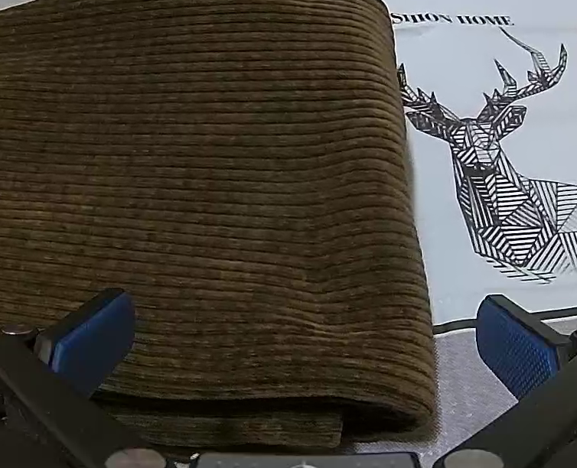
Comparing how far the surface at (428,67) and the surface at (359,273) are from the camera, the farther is the surface at (428,67).
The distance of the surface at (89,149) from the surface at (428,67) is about 23 centimetres.
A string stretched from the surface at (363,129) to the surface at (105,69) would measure 14 centimetres.
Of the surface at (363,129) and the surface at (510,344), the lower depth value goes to the surface at (510,344).
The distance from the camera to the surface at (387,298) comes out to 23 centimetres.
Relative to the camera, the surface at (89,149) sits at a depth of 28 centimetres.
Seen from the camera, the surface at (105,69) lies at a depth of 29 centimetres.
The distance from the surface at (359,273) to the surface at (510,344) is 13 centimetres.
